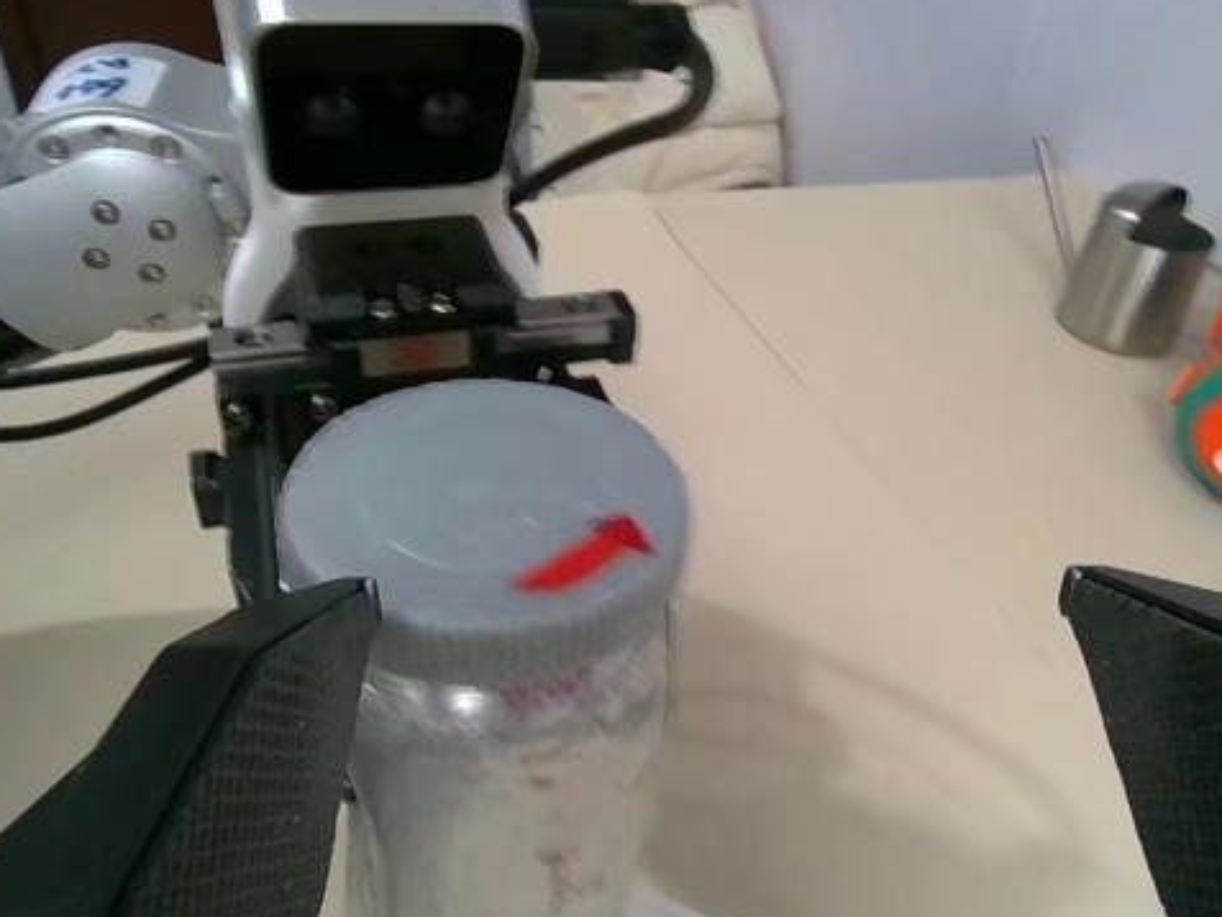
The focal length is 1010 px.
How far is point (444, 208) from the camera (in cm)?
18.4
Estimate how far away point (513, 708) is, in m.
0.12
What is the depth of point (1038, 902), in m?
0.32
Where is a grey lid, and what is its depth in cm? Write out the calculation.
Position in the image: (485, 498)
Edge pixels: (280, 532), (685, 532)
Apparent size = 685 - 280 = 405 px
Real size ≈ 4.8 cm
Depth = focal length * real size / apparent size = 1010 * 4.8 / 405 = 12.0 cm
